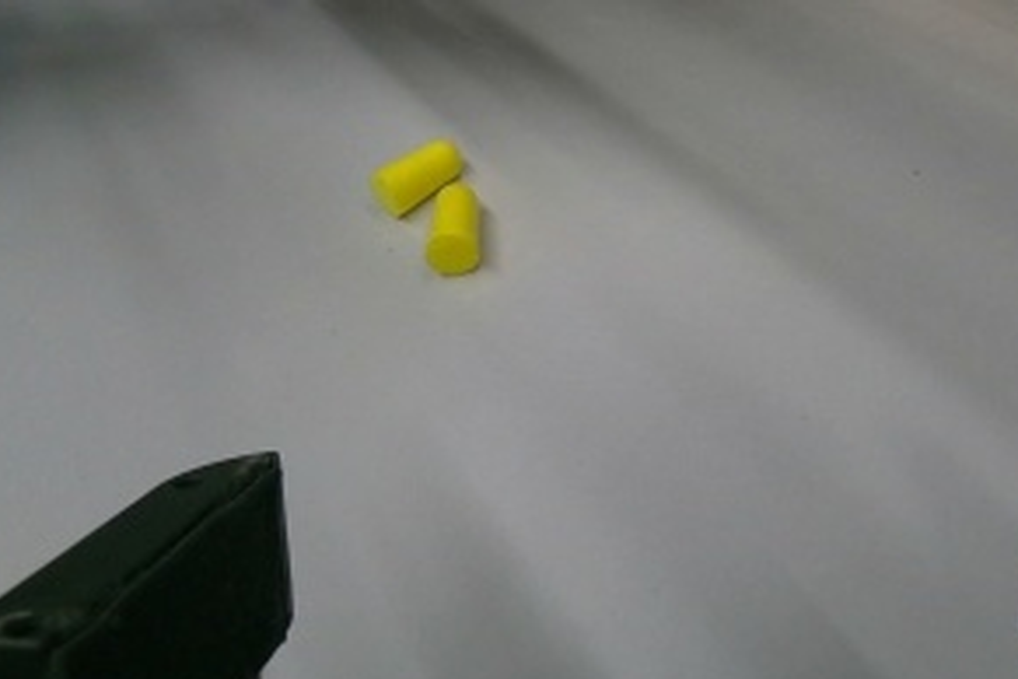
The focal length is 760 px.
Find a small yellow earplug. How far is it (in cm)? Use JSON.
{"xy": [414, 176], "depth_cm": 19.6}
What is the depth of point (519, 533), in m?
0.144
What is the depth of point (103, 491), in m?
0.162
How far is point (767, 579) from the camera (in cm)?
13.2
